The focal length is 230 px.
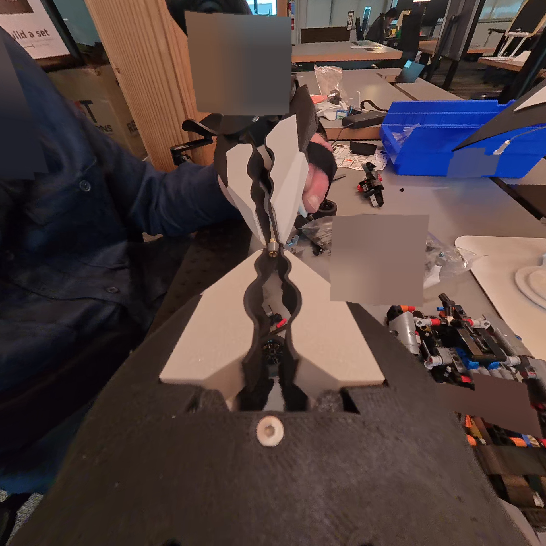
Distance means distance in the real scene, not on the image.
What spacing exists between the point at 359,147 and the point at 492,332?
0.544 meters

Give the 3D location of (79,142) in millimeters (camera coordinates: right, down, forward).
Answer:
(-241, -162, 285)

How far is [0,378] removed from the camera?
21.4 centimetres

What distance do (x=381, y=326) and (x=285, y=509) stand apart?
59mm

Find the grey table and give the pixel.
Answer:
(443,206)

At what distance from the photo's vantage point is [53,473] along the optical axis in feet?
1.011

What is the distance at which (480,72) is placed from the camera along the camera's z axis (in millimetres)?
3445

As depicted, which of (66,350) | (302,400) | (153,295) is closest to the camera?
(302,400)

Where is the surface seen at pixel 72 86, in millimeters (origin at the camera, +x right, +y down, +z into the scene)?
(-1775, -1650, 2027)

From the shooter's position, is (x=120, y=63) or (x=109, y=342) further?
(x=120, y=63)

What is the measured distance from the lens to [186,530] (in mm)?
37

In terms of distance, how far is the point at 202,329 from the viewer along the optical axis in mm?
78

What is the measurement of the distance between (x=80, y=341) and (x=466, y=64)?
19.104ft

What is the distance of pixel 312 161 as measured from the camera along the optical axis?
215 millimetres

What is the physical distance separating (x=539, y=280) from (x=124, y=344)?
22.81 inches

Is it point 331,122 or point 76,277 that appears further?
point 331,122

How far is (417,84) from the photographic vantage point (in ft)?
3.518

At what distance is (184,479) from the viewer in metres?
0.043
